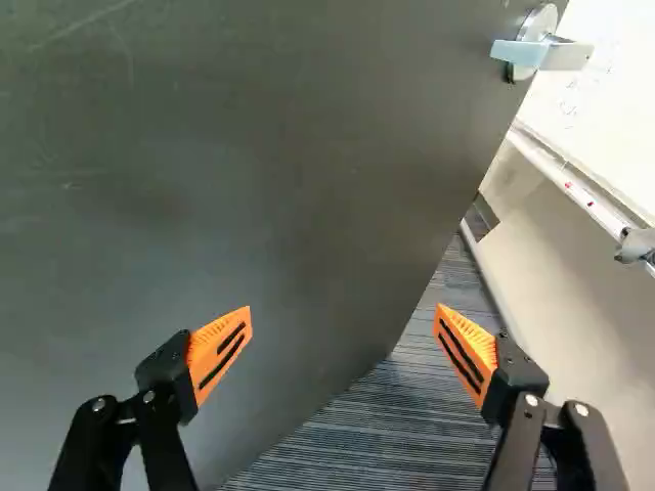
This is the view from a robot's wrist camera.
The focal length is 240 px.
<question>State how much farther from the camera point [542, 55] is than point [480, 356]. I need it in cm.</question>
<answer>10.5</answer>
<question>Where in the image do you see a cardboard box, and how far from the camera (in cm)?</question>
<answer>Not visible</answer>
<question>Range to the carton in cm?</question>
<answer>No carton visible</answer>
